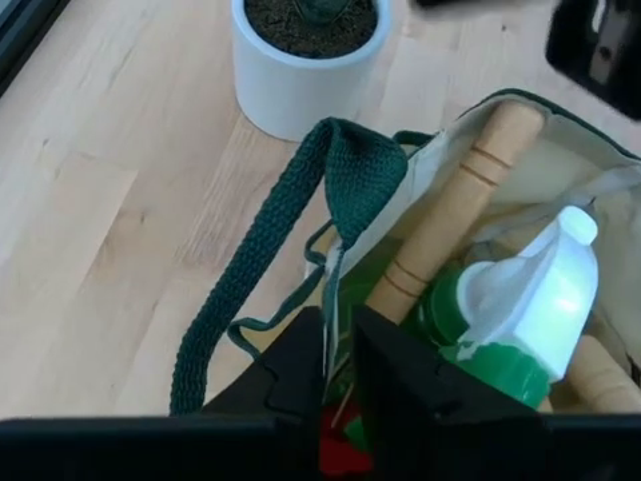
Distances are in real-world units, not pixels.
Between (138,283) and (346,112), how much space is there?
0.571ft

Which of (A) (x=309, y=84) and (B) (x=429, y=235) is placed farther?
(A) (x=309, y=84)

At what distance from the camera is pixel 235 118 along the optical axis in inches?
12.01

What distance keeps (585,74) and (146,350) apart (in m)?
0.255

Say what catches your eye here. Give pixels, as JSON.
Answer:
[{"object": "bottle", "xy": [517, 314]}]

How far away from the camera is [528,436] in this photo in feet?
0.129

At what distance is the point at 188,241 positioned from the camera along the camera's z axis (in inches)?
10.51

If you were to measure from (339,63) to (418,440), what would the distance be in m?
0.220

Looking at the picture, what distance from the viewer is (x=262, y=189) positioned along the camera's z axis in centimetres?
28.8

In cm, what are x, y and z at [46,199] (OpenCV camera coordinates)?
(-17.5, -2.6, 26.3)

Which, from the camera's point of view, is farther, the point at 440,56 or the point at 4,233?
the point at 440,56

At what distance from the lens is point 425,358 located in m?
0.076

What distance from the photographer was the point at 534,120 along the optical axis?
142 mm

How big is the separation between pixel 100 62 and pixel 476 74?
0.946ft

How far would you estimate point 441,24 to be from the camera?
1.207 ft

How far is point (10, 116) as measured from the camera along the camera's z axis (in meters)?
0.281

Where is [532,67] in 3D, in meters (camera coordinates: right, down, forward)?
(0.172, -0.141, 0.363)

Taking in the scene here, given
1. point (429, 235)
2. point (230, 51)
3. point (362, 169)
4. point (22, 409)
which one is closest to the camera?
point (362, 169)
